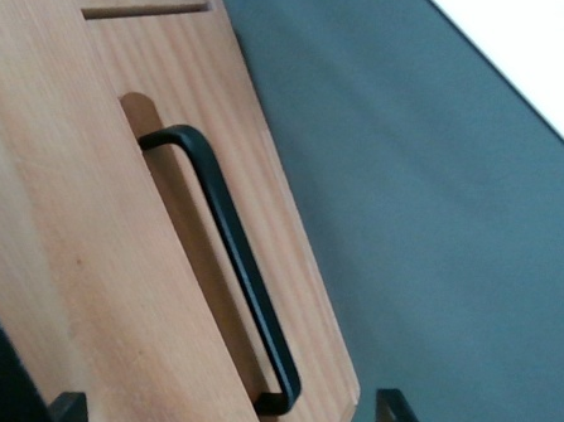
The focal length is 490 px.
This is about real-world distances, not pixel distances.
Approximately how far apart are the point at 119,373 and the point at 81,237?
50mm

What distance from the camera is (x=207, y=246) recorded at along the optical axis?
0.862 feet

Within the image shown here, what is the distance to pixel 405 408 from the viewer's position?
12.3 cm

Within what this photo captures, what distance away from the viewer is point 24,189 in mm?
151

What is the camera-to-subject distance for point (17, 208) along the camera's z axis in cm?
14.8

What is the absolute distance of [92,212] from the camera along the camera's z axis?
172 millimetres

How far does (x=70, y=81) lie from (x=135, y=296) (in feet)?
0.273

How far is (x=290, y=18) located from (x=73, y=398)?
10.52 inches

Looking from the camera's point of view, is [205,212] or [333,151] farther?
[333,151]

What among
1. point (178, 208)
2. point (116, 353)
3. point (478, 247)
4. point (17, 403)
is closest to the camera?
point (17, 403)

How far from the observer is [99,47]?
22.6 centimetres

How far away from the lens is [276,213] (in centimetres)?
34.3

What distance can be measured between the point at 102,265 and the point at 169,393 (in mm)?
57

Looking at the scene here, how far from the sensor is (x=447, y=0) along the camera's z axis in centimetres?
27.5

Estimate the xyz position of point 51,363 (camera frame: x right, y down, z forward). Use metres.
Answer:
(-0.072, 0.048, 0.146)

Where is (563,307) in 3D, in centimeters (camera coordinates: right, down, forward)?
(17.9, 6.2, 31.4)

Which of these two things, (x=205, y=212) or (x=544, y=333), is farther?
(x=544, y=333)

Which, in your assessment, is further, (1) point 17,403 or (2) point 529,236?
(2) point 529,236

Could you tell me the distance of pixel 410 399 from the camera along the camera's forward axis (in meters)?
0.391

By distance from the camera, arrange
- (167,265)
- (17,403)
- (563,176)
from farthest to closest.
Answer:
(563,176), (167,265), (17,403)

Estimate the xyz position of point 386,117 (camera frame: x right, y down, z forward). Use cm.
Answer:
(6.7, -5.9, 31.7)

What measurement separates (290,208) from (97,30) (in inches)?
7.27

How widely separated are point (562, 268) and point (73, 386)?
0.939ft
